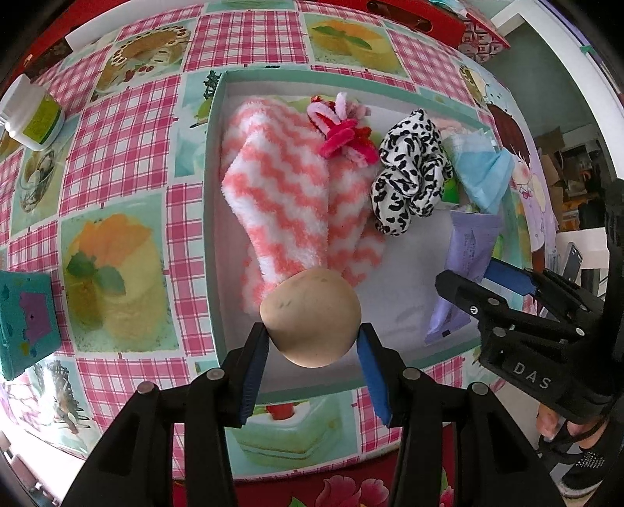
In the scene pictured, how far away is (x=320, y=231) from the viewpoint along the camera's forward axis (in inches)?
4.82

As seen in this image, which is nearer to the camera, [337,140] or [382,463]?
[337,140]

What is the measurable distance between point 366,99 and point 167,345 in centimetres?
25.9

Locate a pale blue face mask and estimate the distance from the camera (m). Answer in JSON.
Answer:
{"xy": [486, 175], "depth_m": 0.152}

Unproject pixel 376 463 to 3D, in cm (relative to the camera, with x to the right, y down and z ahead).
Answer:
(6.4, 19.1, 17.1)

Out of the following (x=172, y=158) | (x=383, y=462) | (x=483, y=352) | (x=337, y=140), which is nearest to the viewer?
(x=483, y=352)

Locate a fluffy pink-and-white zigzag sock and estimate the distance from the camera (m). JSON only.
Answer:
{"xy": [280, 187], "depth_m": 0.119}

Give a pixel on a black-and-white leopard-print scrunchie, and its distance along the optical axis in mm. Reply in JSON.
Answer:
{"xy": [409, 175], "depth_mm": 120}

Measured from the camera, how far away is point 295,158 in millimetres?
128

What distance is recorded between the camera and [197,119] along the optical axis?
148mm

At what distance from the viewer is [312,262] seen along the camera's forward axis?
0.12 metres

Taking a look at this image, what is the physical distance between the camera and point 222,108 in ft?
0.46

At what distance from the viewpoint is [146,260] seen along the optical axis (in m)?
0.14

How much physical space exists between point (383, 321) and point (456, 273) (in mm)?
67

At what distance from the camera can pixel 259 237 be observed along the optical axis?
0.11 m

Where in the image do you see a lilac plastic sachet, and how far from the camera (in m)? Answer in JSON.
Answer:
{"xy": [466, 257], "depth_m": 0.136}

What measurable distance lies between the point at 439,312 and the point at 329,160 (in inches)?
5.26

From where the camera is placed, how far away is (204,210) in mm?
122

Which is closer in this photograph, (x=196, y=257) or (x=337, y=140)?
(x=337, y=140)

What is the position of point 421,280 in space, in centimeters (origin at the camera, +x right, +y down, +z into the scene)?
(9.1, 1.0, 18.3)

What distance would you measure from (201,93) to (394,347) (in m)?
0.27
